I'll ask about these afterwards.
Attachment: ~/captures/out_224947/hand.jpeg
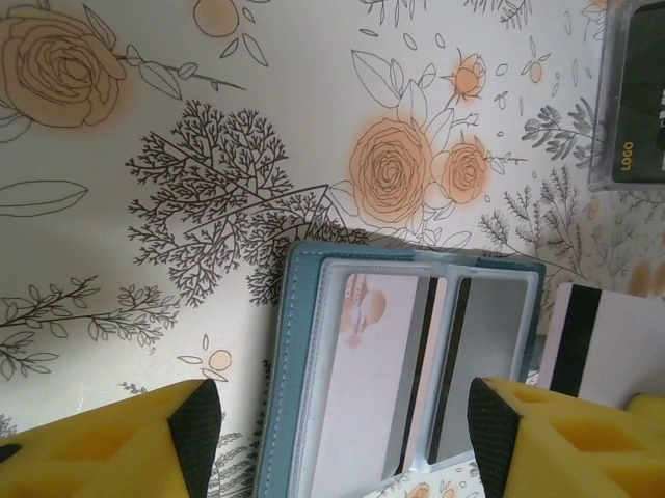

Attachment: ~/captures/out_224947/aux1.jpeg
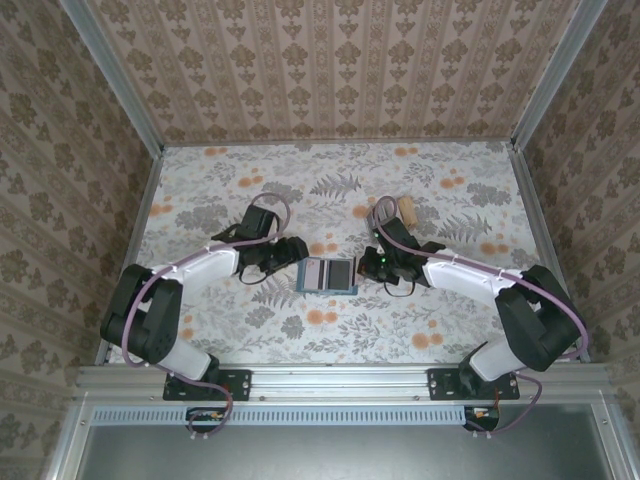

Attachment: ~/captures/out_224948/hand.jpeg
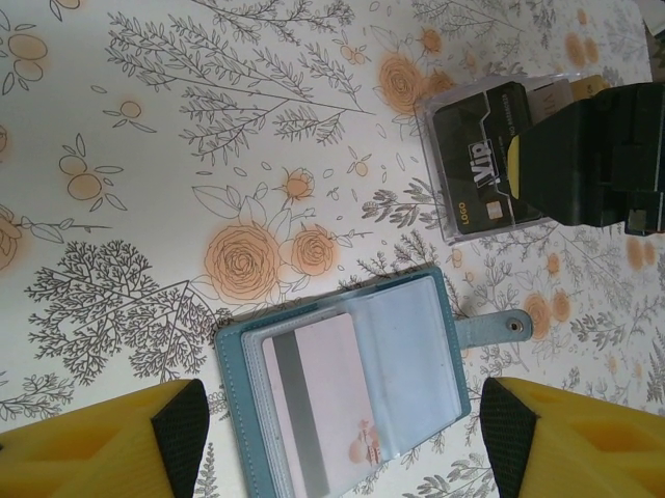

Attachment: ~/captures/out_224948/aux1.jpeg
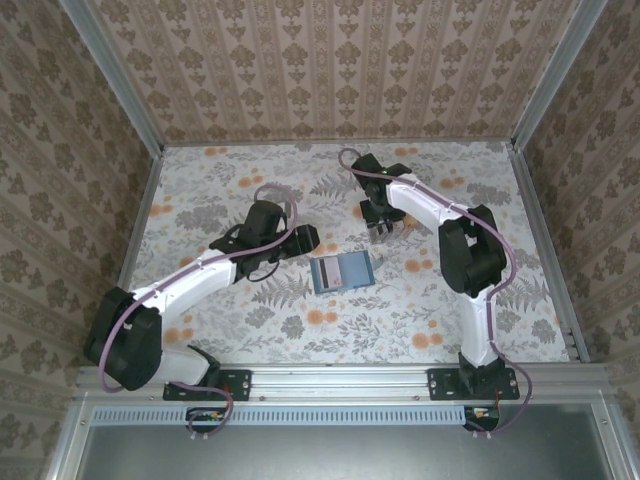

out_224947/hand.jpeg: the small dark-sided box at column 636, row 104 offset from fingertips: right 6 in, up 2 in, forward 6 in
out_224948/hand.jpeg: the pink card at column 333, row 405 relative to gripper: left 0 in, down 4 in, forward 3 in
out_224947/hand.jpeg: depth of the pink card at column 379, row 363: 6 in
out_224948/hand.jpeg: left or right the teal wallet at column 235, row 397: left
